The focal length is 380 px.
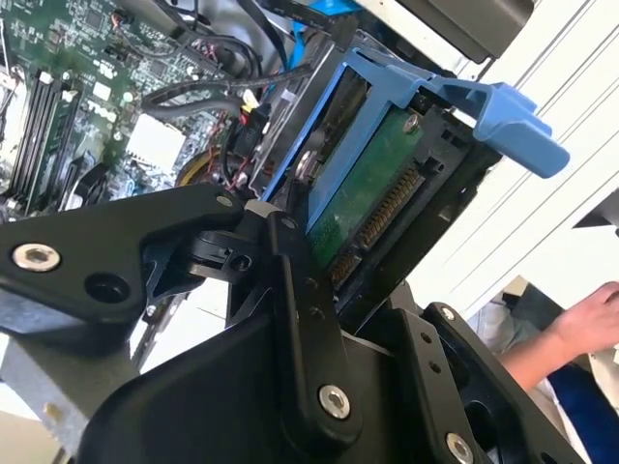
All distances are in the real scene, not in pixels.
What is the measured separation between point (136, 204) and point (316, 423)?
0.063 metres

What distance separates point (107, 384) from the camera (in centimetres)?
6.3

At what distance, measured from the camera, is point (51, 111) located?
0.338 m

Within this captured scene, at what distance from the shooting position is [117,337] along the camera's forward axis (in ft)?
0.217

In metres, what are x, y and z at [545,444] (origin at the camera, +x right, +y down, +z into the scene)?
(0.053, 0.048, 0.084)

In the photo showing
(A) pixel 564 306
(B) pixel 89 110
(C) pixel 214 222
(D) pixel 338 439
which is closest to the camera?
(D) pixel 338 439

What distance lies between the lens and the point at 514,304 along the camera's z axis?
2.504ft

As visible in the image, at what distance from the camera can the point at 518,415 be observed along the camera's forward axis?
89mm

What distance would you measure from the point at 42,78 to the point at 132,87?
0.072 m

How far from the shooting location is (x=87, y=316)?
0.202 feet

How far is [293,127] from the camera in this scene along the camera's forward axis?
0.776 ft

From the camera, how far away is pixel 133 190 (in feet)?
1.297

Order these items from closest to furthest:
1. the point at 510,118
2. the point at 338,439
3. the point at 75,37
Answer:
the point at 338,439, the point at 510,118, the point at 75,37

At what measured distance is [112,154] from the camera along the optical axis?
37.7cm

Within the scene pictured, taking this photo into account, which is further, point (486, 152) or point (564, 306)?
point (564, 306)

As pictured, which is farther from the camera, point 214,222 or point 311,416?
point 214,222

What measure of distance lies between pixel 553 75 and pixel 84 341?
0.429 m

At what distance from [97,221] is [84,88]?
336mm

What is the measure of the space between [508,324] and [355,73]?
765mm

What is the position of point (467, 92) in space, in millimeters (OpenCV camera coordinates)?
(39, -34, 93)

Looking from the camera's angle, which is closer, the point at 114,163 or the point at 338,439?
the point at 338,439

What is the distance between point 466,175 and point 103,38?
0.351 m

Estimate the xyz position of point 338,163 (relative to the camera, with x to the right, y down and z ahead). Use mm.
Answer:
(10, -23, 130)
